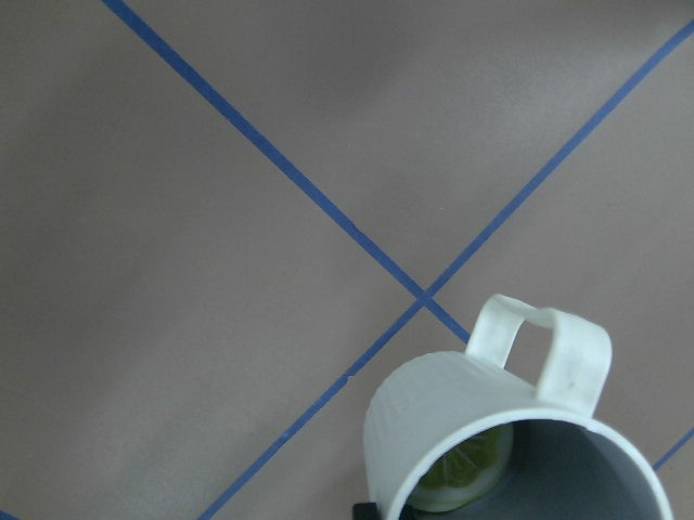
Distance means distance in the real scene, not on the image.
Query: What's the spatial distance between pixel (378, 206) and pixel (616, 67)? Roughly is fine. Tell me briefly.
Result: ~244 mm
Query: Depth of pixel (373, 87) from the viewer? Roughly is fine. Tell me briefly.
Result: I'd estimate 403 mm.
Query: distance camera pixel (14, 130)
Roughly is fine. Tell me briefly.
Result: About 359 mm from the camera.
